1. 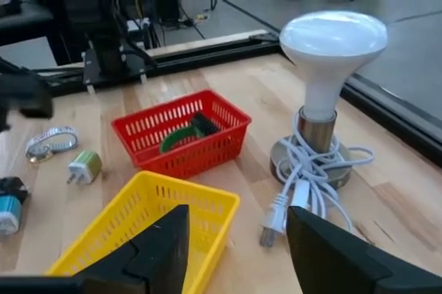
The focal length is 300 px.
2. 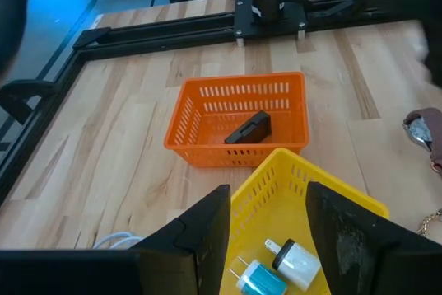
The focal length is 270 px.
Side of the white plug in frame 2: right.
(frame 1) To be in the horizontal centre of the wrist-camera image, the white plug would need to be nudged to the right.
